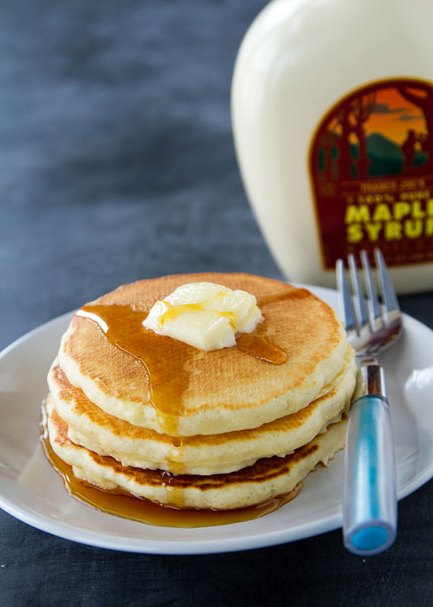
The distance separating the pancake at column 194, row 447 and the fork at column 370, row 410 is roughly 71 millimeters.
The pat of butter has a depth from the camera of 443 millimeters.
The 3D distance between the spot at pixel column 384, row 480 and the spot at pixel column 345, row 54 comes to 276 millimeters.
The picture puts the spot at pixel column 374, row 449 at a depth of 390 millimeters.
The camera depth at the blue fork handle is 373 millimeters.
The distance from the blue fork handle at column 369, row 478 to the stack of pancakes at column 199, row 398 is 77 millimeters.
